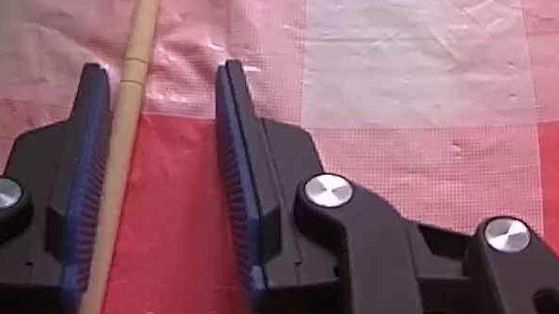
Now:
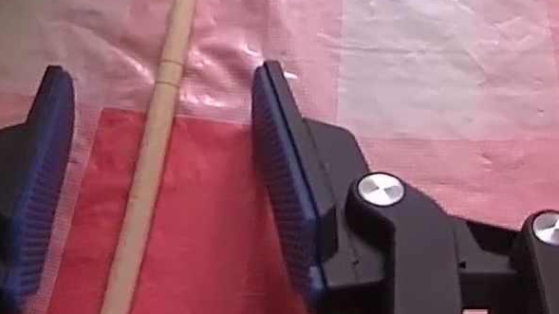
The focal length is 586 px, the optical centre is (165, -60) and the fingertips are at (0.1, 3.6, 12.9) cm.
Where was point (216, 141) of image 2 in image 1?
[183, 137]
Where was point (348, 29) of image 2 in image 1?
[313, 20]
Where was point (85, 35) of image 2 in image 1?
[55, 37]
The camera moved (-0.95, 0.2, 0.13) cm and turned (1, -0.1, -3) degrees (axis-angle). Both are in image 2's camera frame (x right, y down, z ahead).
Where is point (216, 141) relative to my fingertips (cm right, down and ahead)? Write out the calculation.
Same point in image 1: (183, 137)
Lens distortion: small
Corrected for the turn = (183, 137) rotated by (-1, 0.1, 3) degrees = (173, 149)
Parallax in x = 173 - 216 = -43 px
Pixels from centre = 173 - 165 = 8 px
Depth = (focal length * move right - pixels from centre * move ahead) / parallax = (586 * (-0.95) - 8 * 0.13) / (-43) = (-556.7 - 1.04) / (-43) = -557.74 / (-43) = 13.0 cm
Right of the camera ≈ 1.2 cm
Down from the camera ≈ 4.7 cm
Offset = (right, down, depth) - fingertips = (1.2, 4.7, 13.0) - (0.1, 3.6, 12.9) = (1.1, 1.1, 0.1) cm
Would the fingertips close on that exact spot? yes
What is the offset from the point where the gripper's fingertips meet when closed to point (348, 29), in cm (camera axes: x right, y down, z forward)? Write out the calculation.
Same point in image 1: (313, 20)
Lens distortion: too large to triangulate
Depth by eye ≈ 13.7 cm
Right of the camera ≈ 4.5 cm
Down from the camera ≈ 2.2 cm
Offset = (right, down, depth) - fingertips = (4.5, 2.2, 13.7) - (0.1, 3.6, 12.9) = (4.4, -1.4, 0.8) cm
Would the fingertips close on that exact spot? maybe
